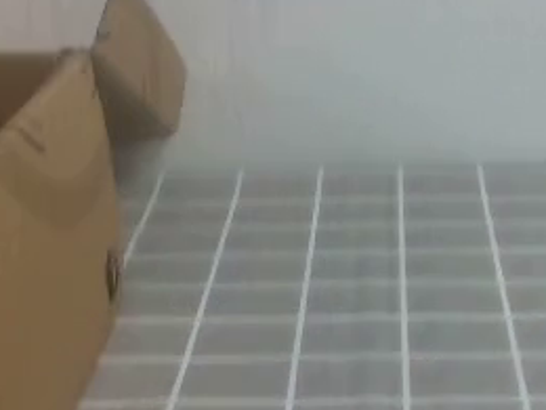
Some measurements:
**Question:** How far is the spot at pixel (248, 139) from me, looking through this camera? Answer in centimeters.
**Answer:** 78.2 cm

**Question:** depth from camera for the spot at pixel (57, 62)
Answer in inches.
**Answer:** 22.1 in

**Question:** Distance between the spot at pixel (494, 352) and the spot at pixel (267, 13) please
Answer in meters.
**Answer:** 0.291 m

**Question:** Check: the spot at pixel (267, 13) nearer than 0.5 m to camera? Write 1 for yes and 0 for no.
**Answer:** 0

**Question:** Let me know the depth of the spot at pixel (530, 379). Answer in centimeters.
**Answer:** 51.7 cm

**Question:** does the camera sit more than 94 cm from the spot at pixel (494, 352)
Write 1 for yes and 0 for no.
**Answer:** 0

